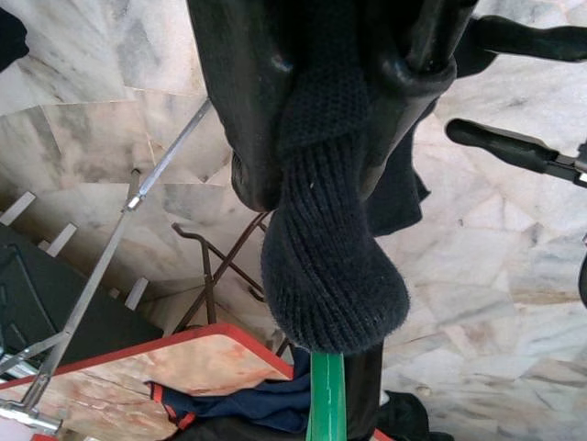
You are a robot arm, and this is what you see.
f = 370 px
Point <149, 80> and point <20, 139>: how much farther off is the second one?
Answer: It's 228 mm deeper.
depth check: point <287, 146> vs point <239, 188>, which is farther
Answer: Looks like point <239, 188>.
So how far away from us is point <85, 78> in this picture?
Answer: Roughly 1025 mm from the viewpoint.
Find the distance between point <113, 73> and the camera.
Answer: Roughly 1003 mm.
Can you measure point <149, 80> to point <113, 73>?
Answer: Somewhere around 102 mm.
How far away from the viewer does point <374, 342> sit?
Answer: 61 mm.
